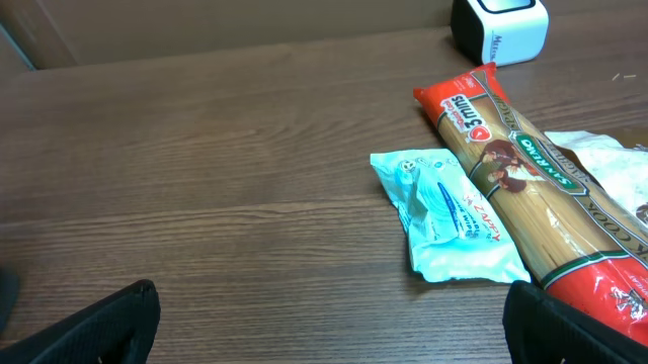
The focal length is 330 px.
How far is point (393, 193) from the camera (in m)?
0.292
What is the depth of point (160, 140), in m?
0.406
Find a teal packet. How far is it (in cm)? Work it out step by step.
Pixel: (462, 246)
Edge pixels: (407, 234), (488, 202)
Size in the image = sqrt((488 - 407)**2 + (234 - 202)**2) = 87 px
Real size ~ 6.7 cm
Depth = focal length * real size / size in the image = 330 * 6.7 / 87 = 25.4 cm
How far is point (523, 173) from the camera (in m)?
0.258
